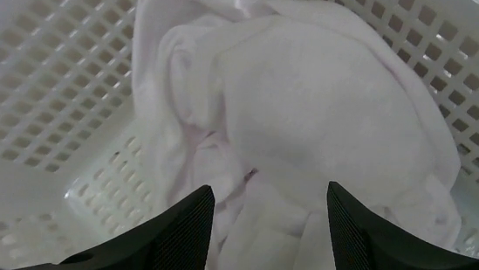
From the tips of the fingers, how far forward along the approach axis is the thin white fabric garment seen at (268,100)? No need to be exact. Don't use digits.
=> two inches
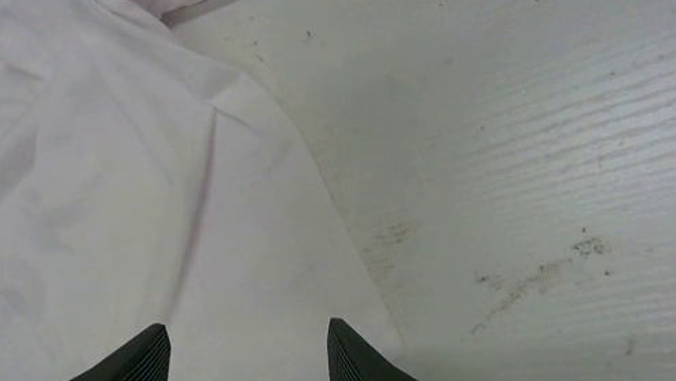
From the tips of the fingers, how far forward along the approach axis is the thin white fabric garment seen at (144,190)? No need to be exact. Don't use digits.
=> five inches
